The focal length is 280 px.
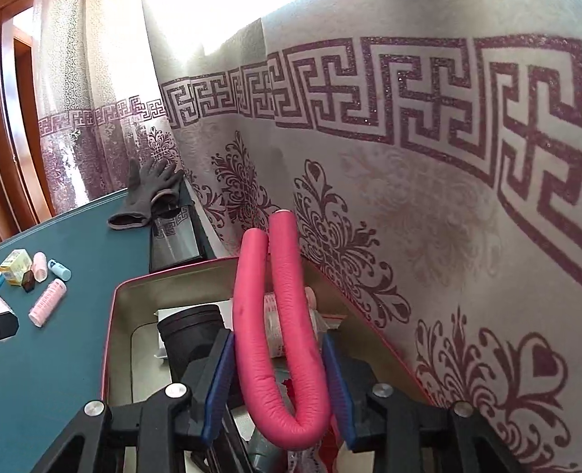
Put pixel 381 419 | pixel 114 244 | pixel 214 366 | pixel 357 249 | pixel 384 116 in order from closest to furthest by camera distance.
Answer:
pixel 381 419, pixel 214 366, pixel 384 116, pixel 357 249, pixel 114 244

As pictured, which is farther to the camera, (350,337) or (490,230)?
(350,337)

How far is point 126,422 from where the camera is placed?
0.189 feet

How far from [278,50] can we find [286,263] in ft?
0.393

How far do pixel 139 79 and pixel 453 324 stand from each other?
29.37 inches

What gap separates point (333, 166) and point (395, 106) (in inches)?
2.14

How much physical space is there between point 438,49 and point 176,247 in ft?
1.196

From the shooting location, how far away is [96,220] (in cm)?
47.8

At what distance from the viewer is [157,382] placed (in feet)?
0.609

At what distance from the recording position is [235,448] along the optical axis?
0.341 feet

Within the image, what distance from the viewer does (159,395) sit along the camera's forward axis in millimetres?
67

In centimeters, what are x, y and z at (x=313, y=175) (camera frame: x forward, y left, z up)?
(17.3, -1.4, 3.8)

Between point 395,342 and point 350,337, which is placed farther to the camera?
point 350,337

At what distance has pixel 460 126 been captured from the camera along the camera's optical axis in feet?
0.269

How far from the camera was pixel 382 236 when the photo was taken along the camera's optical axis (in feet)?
0.473

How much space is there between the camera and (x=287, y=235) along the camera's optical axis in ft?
0.471

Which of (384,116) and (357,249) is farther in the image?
(357,249)

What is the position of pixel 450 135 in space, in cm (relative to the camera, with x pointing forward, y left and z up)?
(8.8, -5.9, 3.9)

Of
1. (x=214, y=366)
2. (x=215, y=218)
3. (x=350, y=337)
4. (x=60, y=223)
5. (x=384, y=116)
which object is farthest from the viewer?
(x=60, y=223)

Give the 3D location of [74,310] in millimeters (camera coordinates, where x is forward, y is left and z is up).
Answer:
(269, 275, -87)

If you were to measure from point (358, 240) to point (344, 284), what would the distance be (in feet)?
0.175

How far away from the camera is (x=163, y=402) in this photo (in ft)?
0.210

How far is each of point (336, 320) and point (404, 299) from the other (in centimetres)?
7.8
